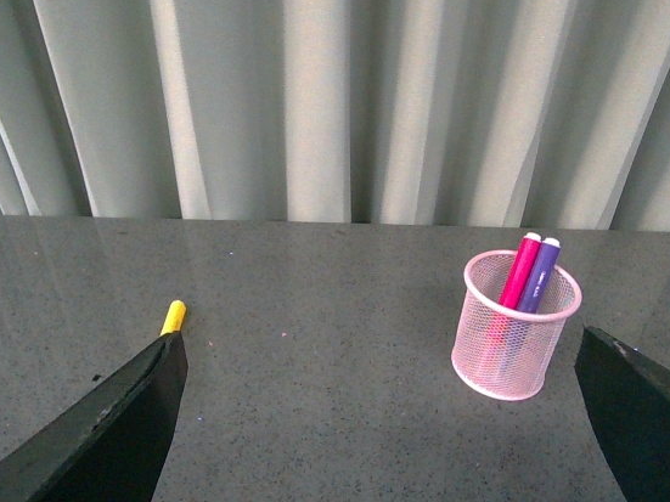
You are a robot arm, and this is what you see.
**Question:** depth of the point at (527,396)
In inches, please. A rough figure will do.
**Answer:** Somewhere near 16 inches.

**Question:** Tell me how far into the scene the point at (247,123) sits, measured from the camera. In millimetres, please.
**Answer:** Its depth is about 612 millimetres.

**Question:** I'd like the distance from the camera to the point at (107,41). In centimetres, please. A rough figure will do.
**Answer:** The depth is 55 centimetres.

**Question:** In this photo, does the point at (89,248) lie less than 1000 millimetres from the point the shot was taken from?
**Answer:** yes

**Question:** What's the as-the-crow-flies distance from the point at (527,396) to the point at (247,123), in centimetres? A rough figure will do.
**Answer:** Best guess: 44 centimetres.

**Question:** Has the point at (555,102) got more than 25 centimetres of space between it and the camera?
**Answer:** yes

